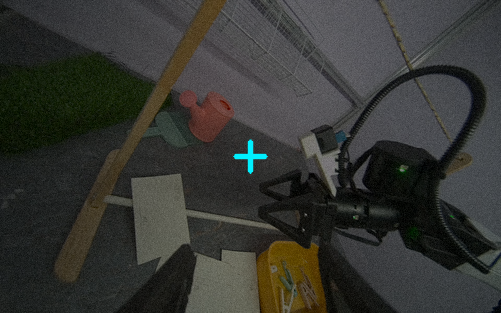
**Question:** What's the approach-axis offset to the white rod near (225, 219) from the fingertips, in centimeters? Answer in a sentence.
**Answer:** Looking down the gripper's axis, the fingertips are behind the white rod near (225, 219) by 27.0cm.

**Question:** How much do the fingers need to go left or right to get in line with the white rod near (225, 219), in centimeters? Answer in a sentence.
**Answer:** Compared with the fingertips, the white rod near (225, 219) sits off to the side by 7.0cm left.

